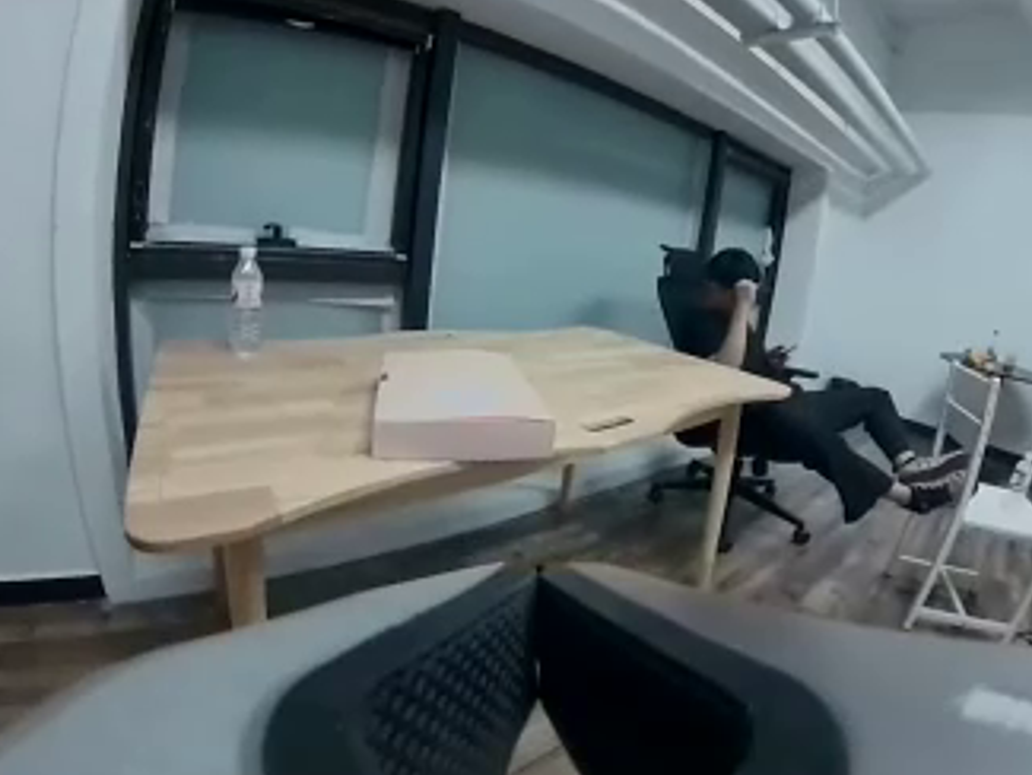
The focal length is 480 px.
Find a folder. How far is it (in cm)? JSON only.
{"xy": [458, 411], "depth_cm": 62.8}
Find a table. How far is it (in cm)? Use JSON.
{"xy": [255, 465], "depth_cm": 52.8}
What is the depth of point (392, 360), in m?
0.832
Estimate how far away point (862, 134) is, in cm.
257.8
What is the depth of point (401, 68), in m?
1.502
